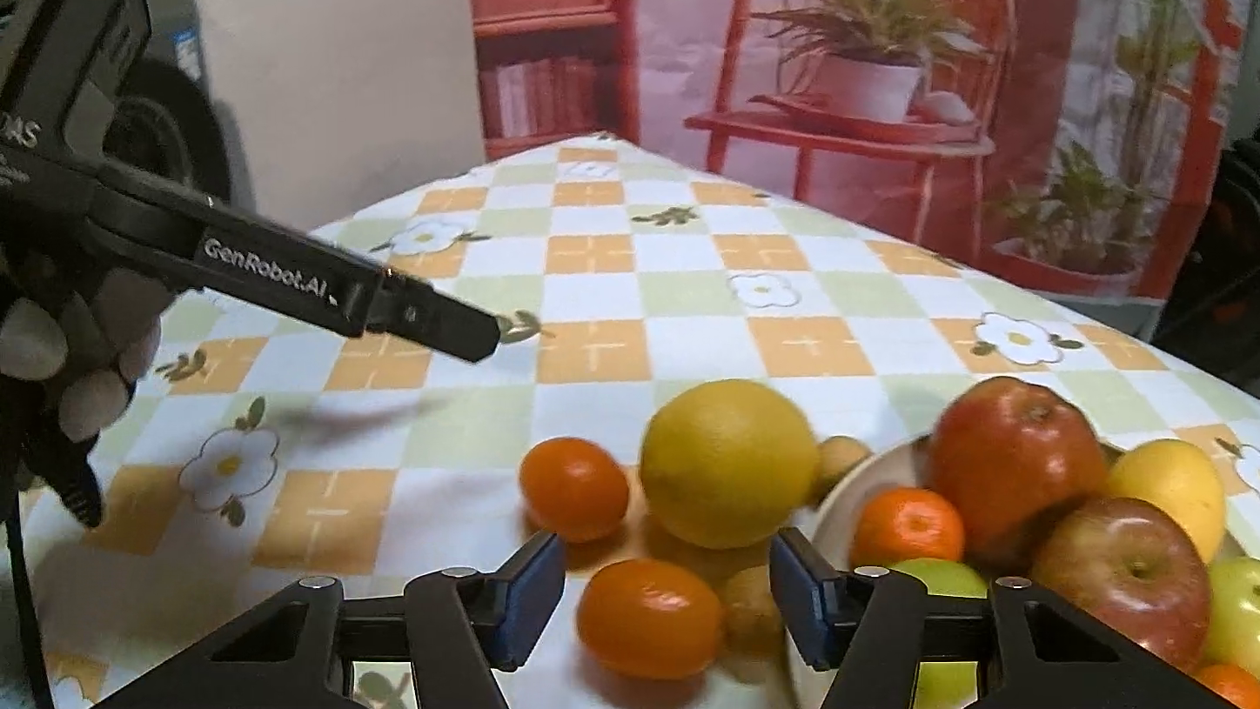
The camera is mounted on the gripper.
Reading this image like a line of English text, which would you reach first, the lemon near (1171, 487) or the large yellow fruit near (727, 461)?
the large yellow fruit

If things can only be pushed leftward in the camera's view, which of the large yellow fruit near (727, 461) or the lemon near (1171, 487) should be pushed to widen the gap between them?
the large yellow fruit

